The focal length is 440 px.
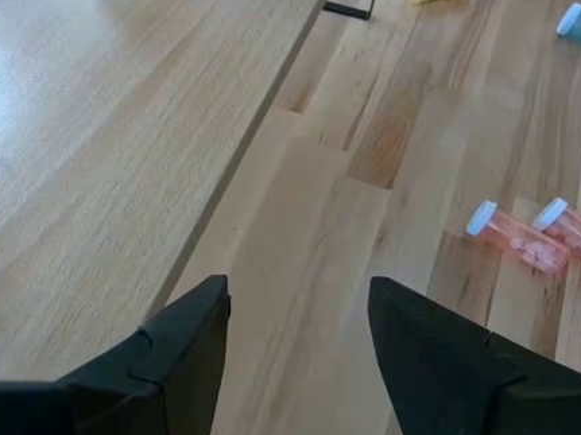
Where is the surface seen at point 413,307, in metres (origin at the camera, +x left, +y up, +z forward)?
(-0.024, -0.018, 0.088)

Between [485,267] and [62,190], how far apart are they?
10.80 inches

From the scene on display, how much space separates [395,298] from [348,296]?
0.21 meters

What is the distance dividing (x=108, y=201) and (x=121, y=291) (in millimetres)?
39

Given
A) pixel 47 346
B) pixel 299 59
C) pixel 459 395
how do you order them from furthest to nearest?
pixel 299 59, pixel 47 346, pixel 459 395

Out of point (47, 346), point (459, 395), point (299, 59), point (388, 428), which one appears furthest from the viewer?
point (299, 59)

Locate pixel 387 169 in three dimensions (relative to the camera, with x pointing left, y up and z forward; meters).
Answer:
(-0.076, 0.038, 0.350)

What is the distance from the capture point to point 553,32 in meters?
0.42

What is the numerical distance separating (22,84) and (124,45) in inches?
2.03

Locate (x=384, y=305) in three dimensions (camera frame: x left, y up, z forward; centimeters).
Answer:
(-2.0, -1.9, 9.5)

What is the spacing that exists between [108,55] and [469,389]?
21.0 cm

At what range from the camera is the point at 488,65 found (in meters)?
0.40

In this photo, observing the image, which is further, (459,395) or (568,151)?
(568,151)

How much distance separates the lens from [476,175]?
0.35m

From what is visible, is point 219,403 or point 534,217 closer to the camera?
point 219,403

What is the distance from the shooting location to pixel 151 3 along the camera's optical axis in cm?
22.3

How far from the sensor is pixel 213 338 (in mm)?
83

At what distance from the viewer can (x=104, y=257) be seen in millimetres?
161

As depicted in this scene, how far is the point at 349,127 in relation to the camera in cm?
36.8

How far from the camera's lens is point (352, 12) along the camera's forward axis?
1.403 ft

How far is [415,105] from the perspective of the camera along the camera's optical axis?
37.9 cm

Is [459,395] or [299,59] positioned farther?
[299,59]

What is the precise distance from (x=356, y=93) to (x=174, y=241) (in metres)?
0.27
